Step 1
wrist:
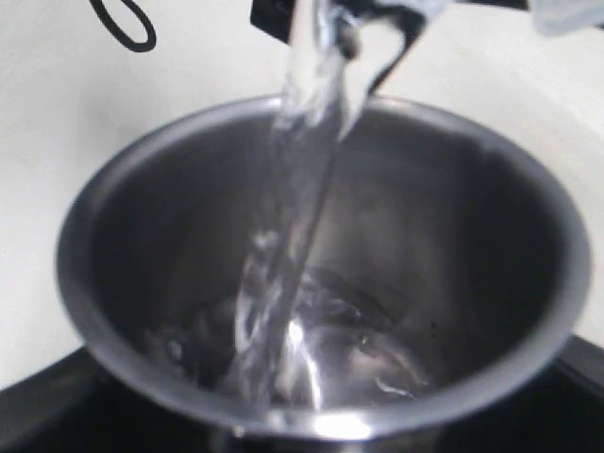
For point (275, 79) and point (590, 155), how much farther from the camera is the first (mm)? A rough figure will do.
56 millimeters

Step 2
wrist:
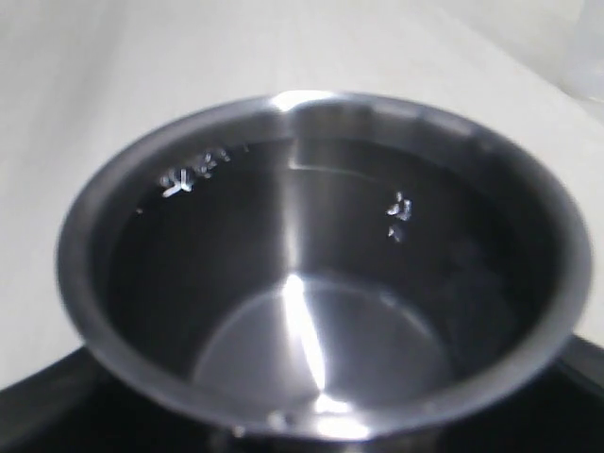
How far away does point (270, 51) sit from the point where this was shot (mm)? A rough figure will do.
319 millimeters

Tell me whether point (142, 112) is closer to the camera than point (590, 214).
no

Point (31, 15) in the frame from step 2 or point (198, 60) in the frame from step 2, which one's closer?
point (198, 60) in the frame from step 2

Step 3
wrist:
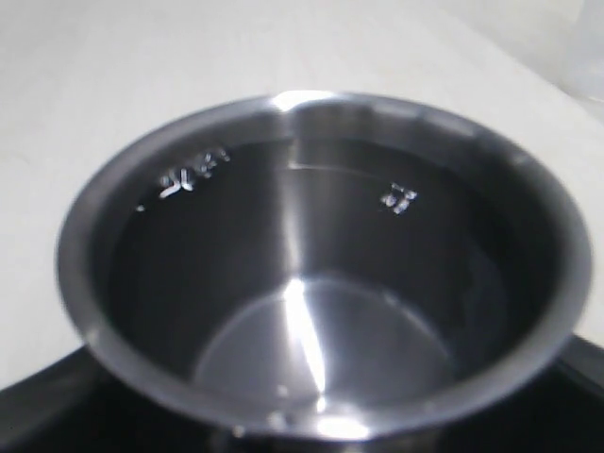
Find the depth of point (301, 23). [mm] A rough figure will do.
360 millimeters

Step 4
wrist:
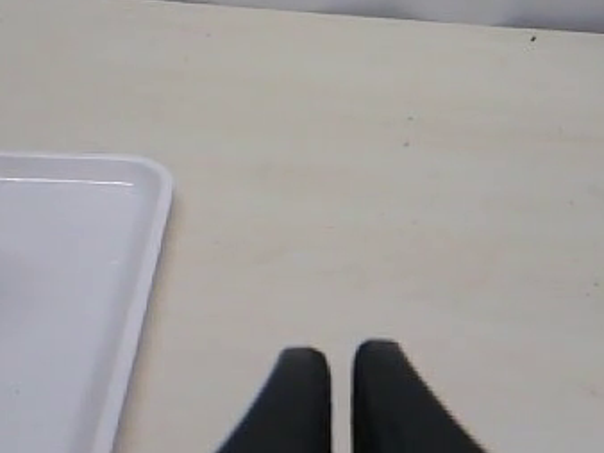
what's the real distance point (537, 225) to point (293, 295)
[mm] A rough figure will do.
149 millimeters

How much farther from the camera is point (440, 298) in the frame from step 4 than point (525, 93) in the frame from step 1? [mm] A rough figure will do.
146 millimeters

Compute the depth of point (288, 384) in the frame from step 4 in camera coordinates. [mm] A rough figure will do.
110 millimeters

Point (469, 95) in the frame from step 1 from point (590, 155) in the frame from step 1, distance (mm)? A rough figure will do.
74 millimeters

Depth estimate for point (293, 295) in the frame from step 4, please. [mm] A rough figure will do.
422 millimeters

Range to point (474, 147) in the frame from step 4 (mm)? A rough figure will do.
548 millimeters

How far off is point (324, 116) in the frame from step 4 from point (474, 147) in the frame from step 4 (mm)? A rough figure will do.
98 millimeters

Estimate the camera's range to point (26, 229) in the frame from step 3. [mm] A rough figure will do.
182 millimeters

